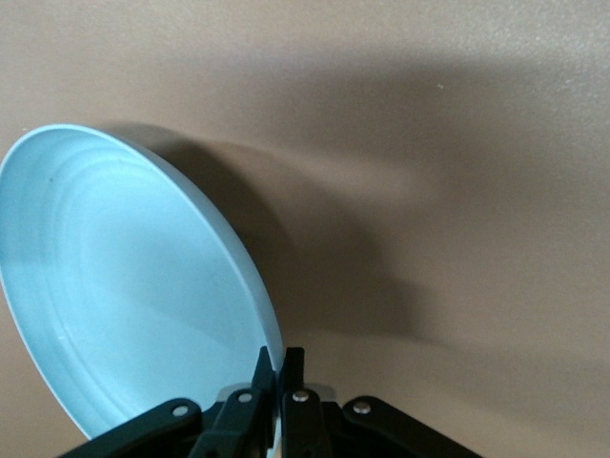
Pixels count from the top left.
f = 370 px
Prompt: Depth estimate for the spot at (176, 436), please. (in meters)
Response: The spot at (176, 436) has a depth from the camera of 0.102 meters.

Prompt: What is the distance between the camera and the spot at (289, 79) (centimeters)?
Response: Looking through the camera, the spot at (289, 79) is about 15.8 centimeters away.

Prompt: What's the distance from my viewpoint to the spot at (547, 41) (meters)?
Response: The spot at (547, 41) is at a depth of 0.121 meters.

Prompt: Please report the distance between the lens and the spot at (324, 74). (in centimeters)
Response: The depth of the spot at (324, 74) is 15.2 centimeters.

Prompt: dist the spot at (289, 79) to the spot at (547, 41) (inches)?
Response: The vector from the spot at (289, 79) to the spot at (547, 41) has a length of 3.7 inches.

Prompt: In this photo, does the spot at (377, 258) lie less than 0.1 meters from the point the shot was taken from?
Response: no

